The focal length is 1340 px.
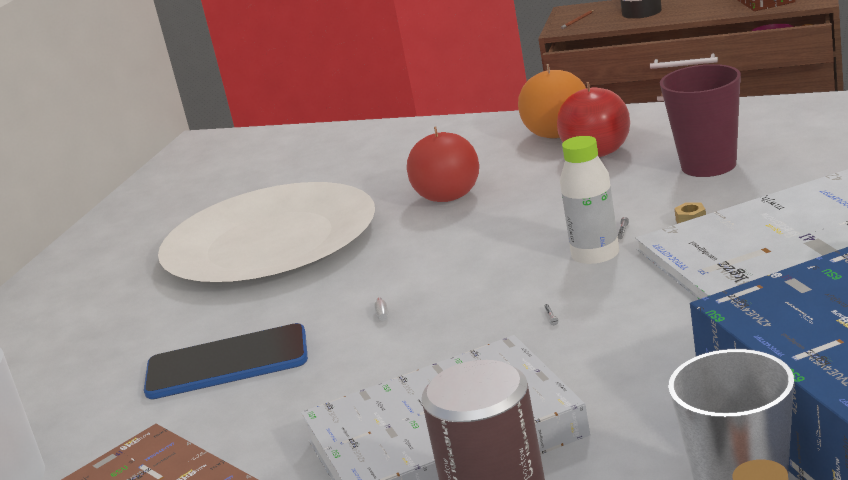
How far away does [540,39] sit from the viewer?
295.6cm

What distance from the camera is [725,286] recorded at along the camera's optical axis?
1096 mm

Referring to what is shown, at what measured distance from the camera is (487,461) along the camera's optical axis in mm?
806

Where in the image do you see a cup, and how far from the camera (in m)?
(704,117), 1.288 m

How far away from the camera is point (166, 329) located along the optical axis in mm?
1243

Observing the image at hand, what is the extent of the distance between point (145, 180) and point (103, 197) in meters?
0.057

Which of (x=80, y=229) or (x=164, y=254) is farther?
(x=80, y=229)

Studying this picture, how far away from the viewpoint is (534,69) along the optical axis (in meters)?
4.315

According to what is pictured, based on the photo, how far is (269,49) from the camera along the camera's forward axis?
6.827ft

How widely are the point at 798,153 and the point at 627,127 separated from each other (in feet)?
0.575

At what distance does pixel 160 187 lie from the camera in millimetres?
1582

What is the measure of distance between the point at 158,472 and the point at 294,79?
117.2 centimetres

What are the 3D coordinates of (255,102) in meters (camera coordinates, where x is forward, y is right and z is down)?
(2.134, -0.269, -0.219)

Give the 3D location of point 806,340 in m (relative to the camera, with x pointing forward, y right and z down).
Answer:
(0.877, 0.251, 0.066)

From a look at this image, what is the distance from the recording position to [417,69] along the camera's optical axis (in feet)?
6.762

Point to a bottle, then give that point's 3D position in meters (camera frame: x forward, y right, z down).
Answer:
[588, 202], at (1.176, 0.145, -0.033)

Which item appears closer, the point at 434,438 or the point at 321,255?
the point at 434,438

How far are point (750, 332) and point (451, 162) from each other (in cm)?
50.7

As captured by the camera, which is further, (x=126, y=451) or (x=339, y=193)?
(x=339, y=193)
